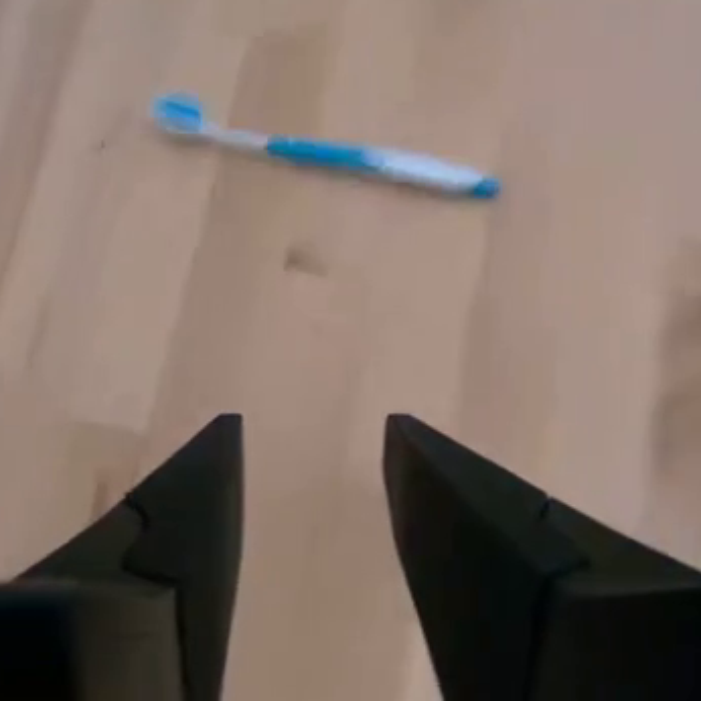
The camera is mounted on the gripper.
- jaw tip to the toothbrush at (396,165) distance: 10.3 inches.
